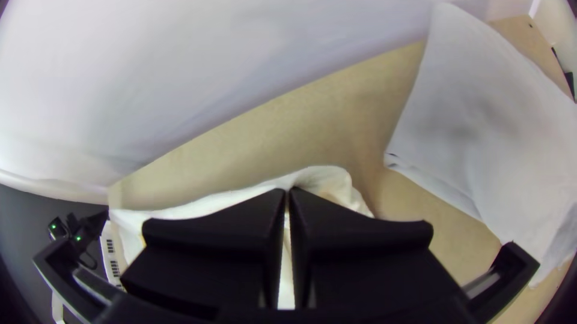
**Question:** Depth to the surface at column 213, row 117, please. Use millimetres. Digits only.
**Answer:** 419

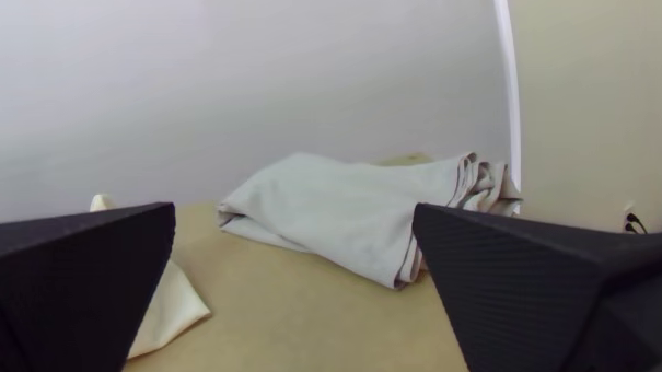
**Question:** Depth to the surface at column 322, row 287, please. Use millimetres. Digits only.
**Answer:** 328

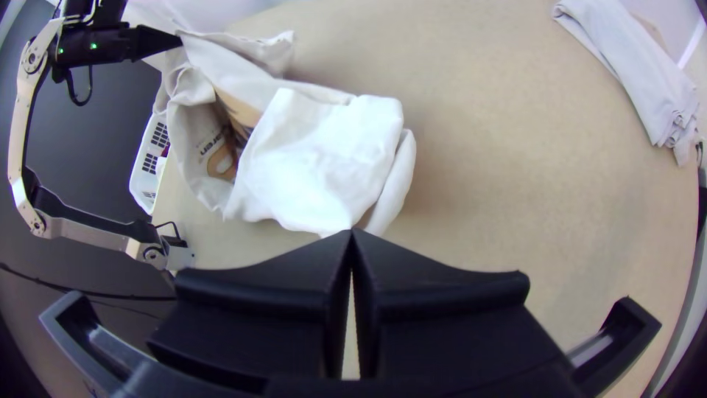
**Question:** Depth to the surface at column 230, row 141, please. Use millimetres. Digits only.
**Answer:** 355

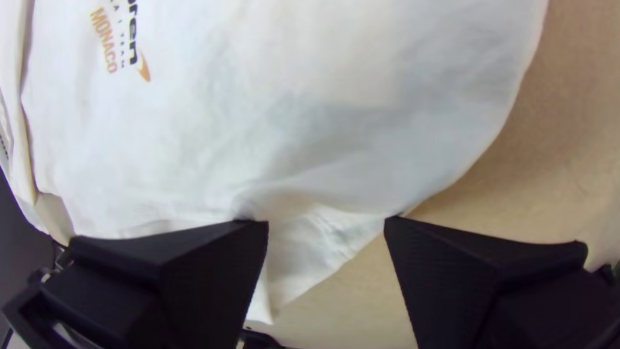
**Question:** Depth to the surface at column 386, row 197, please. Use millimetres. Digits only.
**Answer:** 100

